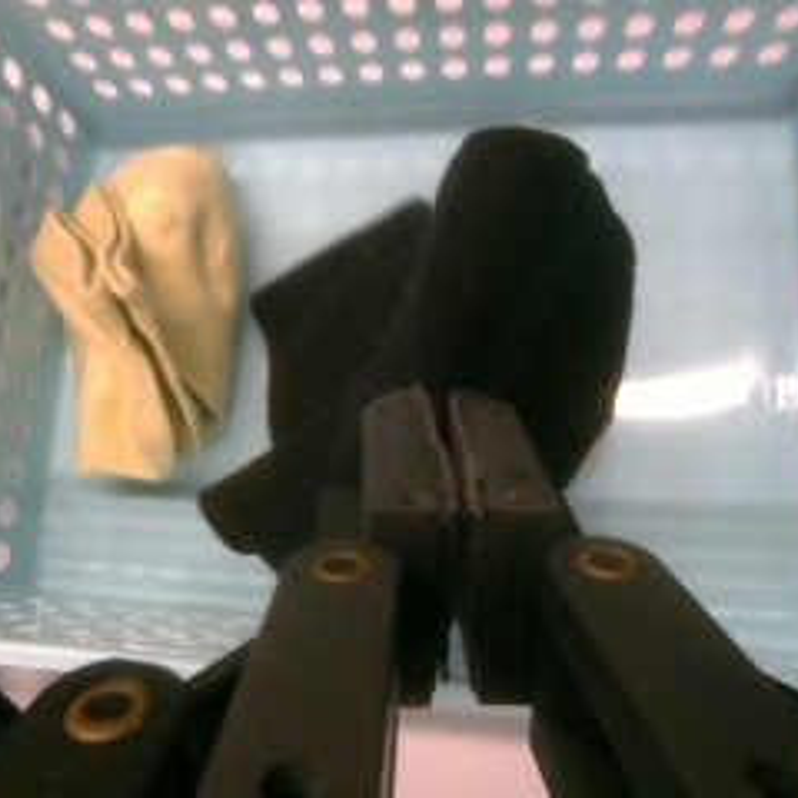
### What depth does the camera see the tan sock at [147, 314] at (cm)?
Roughly 21.4 cm from the viewpoint.

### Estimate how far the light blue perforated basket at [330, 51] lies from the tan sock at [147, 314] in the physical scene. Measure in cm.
Approximately 11.0 cm.

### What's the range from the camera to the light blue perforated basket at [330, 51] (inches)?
It's 9.6 in away.

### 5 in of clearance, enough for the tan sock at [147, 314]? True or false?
True

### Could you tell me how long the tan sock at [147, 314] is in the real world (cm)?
Roughly 10.1 cm at its longest.

